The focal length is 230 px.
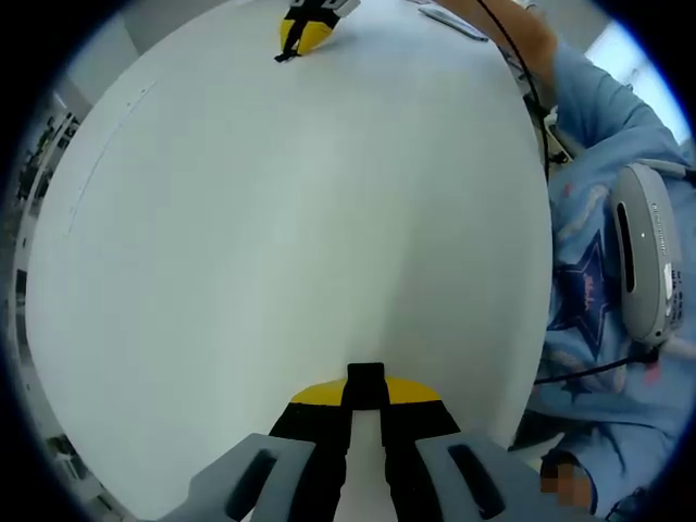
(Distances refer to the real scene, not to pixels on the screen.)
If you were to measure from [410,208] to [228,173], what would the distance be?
4.92 inches

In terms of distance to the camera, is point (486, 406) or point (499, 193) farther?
point (499, 193)

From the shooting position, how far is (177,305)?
0.11 m

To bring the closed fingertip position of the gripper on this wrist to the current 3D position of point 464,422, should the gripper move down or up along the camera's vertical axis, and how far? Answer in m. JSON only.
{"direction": "down", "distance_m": 0.046}

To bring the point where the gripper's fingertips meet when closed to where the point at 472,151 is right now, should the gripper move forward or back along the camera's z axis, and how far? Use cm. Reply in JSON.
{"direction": "forward", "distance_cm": 2.4}

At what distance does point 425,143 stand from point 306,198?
3.82 inches

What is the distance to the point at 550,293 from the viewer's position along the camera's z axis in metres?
0.13

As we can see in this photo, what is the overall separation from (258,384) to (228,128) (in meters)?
0.19

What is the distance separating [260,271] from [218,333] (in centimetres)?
4.6

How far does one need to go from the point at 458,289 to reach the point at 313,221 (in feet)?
0.31

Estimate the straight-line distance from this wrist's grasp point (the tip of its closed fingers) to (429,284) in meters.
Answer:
0.06

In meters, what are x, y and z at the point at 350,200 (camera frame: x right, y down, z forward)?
(-0.004, -0.043, 0.132)

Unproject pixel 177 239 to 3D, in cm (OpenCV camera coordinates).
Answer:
(-12.2, -2.2, 12.0)

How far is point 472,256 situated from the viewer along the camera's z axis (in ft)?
0.43

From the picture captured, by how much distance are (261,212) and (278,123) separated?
0.257ft

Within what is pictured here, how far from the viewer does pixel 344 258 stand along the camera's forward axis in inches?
4.96

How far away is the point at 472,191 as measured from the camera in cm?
14.1

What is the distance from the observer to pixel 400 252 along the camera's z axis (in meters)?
0.13

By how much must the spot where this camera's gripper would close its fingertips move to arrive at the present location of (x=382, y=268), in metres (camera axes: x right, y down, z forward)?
(0.016, -0.053, 0.002)

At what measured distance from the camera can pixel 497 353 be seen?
12.2 cm

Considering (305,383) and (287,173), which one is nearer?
(305,383)

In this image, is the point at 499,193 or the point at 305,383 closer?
the point at 305,383

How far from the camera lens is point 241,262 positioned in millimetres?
121

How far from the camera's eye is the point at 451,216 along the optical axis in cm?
13.6

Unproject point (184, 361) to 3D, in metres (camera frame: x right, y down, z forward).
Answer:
(-0.110, 0.056, 0.107)
